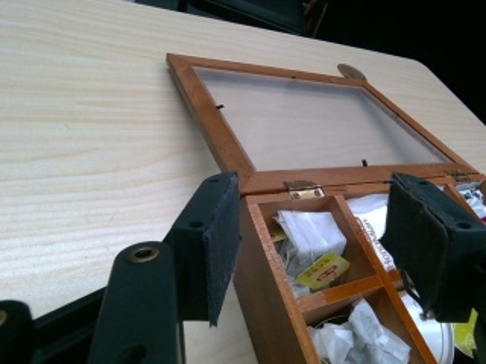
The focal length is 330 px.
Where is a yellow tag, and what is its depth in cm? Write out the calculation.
Pixel: (330, 266)
Opposite edges: (306, 285), (340, 258)
Span in pixels = sqrt((340 - 306)**2 + (285 - 258)**2) = 43 px
Physical span ~ 2.5 cm
Distance = focal length * physical span / span in pixels = 330 * 2.5 / 43 = 19.2 cm
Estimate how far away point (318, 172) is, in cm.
22.8
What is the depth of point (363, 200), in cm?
23.4
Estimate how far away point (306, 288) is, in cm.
18.9
